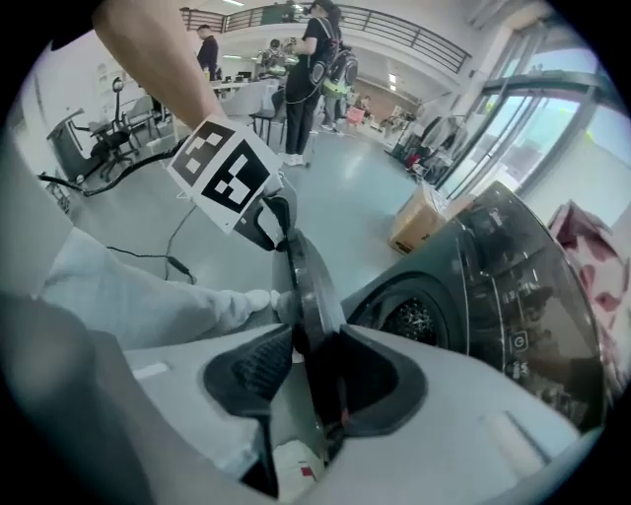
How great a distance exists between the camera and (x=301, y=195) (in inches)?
50.40

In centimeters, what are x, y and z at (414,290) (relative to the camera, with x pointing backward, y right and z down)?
(-30.8, 23.0, 9.2)

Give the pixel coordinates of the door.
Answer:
(311, 275)

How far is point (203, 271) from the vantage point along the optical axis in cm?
73.9

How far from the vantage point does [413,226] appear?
1.001 metres

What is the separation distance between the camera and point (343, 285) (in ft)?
3.069

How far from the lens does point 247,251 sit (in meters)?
0.883

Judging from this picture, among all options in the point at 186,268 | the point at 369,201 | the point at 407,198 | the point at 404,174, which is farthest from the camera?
the point at 404,174

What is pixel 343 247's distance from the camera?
1.097 m

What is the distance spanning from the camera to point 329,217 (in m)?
1.222

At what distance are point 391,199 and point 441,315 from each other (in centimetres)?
182.1

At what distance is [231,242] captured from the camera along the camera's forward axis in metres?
0.881

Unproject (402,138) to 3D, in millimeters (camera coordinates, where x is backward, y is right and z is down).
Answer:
(-2922, 2166, -2835)

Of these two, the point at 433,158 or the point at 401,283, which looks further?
the point at 433,158

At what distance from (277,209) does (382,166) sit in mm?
2810

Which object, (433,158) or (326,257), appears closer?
(326,257)

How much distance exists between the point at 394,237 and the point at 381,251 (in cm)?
16.4

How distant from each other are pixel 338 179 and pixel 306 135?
1.945 feet
